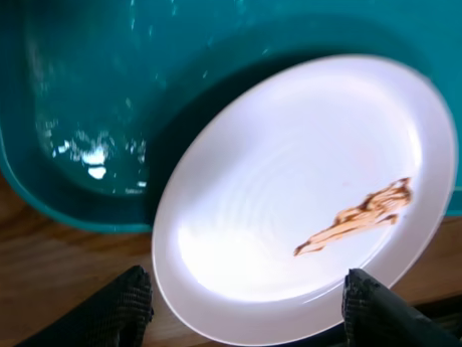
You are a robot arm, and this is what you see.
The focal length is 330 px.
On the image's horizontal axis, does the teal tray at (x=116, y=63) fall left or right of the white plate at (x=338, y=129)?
left
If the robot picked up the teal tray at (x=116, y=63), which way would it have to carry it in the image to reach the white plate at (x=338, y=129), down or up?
down
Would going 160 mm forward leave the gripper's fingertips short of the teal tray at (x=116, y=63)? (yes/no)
no
